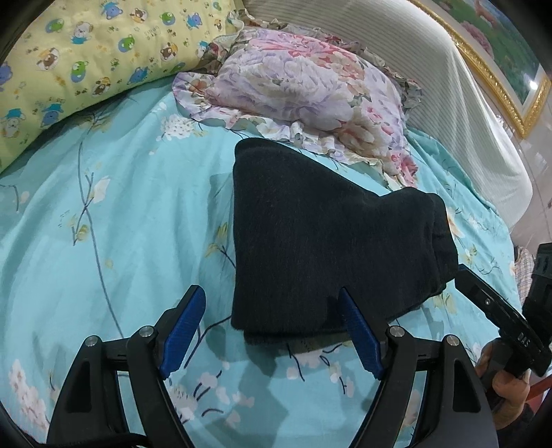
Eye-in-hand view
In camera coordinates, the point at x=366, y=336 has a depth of 0.074m.
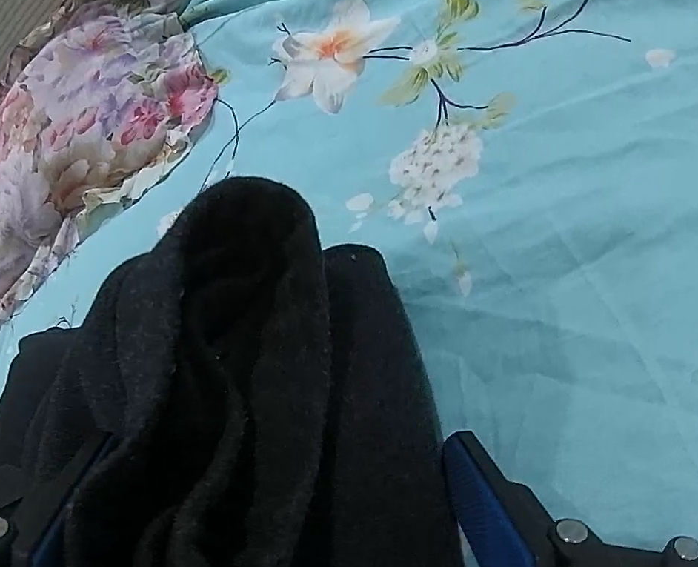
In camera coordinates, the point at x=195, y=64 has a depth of 0.359m.
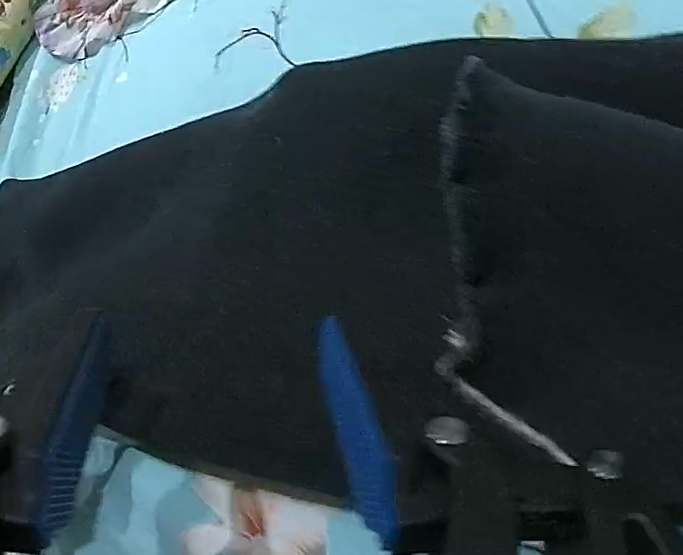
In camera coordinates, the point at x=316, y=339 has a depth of 0.189m.
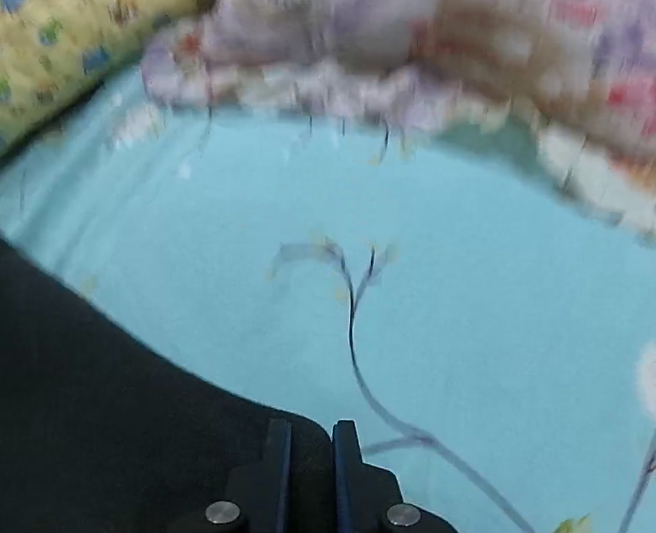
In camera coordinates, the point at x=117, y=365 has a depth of 0.148m.
